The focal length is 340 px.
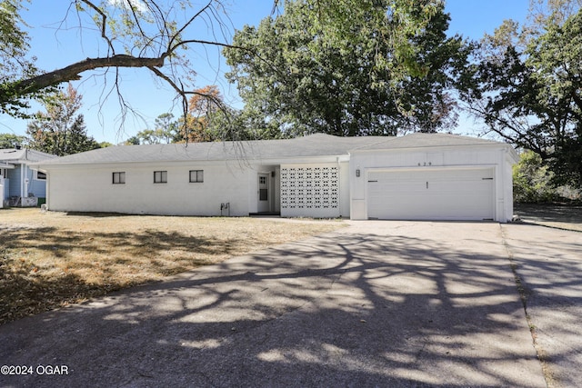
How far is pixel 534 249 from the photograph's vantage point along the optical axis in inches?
263

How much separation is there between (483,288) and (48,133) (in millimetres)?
42462

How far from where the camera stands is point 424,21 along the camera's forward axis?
658 centimetres

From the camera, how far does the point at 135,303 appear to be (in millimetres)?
3625

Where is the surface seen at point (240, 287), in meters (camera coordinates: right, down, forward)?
(-0.62, 1.16, 4.17)

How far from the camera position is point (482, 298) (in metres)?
3.74

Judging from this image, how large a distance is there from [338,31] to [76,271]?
22.1ft

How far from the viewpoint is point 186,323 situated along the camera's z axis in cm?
305

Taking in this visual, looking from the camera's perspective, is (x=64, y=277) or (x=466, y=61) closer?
(x=64, y=277)

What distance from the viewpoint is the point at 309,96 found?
2355 cm

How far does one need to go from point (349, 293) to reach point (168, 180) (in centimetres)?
1405

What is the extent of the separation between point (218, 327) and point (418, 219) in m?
11.4

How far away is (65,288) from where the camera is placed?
415cm

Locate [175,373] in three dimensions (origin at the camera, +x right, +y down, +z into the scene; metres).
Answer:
(-0.76, 1.18, 2.21)

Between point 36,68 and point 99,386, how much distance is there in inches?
407

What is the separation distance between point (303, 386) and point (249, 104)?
82.1 feet

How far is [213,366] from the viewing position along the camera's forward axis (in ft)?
7.55

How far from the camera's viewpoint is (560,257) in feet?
19.3

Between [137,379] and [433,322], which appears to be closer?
[137,379]

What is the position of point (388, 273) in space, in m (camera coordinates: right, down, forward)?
(1.41, 1.14, 4.88)

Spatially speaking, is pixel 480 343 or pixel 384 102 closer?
pixel 480 343

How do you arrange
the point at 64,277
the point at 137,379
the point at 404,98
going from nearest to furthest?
the point at 137,379 < the point at 64,277 < the point at 404,98

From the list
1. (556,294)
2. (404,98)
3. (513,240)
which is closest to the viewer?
(556,294)
